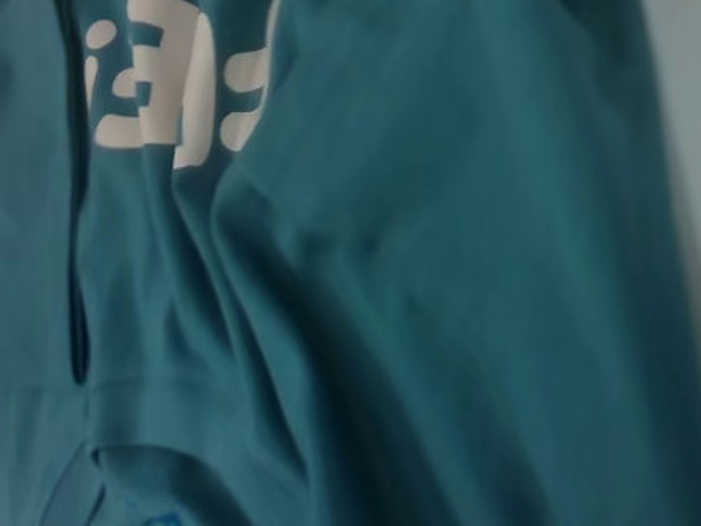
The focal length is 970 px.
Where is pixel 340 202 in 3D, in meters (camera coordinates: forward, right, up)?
(0.271, -0.003, 0.017)

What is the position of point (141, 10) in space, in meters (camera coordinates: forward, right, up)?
(0.360, -0.075, 0.092)

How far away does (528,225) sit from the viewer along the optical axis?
0.733 ft

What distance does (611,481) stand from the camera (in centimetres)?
20.0

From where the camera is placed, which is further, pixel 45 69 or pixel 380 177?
pixel 45 69

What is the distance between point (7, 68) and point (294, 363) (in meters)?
0.26

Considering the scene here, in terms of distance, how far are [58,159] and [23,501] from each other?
141 millimetres

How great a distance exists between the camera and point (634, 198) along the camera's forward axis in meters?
0.20

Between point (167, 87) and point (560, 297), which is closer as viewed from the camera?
point (560, 297)

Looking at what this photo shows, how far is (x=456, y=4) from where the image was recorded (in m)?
0.25

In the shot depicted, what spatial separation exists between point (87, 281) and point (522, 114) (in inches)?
8.49

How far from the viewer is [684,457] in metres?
0.19

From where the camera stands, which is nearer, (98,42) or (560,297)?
(560,297)

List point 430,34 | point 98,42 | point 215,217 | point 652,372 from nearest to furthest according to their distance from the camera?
1. point 652,372
2. point 430,34
3. point 215,217
4. point 98,42

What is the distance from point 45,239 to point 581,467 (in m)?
0.28

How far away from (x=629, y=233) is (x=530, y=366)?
1.57 inches

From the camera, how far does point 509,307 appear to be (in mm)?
228

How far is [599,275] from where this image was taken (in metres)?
0.21

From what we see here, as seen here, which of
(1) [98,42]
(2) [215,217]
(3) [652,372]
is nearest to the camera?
(3) [652,372]

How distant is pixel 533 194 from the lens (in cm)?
22.3

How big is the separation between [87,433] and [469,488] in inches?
7.59

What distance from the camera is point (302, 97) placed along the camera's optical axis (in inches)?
11.45

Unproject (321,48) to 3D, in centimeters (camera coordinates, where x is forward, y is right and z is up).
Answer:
(28.8, -0.8, 6.3)
